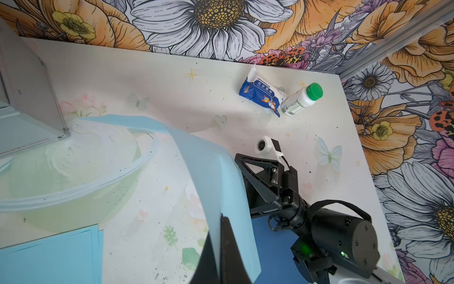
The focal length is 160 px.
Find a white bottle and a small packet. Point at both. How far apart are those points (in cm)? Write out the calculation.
White bottle: at (305, 98), depth ≈ 40.5 cm
Small packet: at (264, 94), depth ≈ 43.0 cm
Difference across the image ≈ 10.0 cm
Depth difference = 43.0 - 40.5 = 2.5 cm
Total distance = √(difference across the image² + depth difference²) = √(10.0² + 2.5²) = 10.3 cm
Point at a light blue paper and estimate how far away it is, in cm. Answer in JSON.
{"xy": [60, 258], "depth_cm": 25.4}
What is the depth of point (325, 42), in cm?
47.4
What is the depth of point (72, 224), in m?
0.269
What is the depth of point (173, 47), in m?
0.399
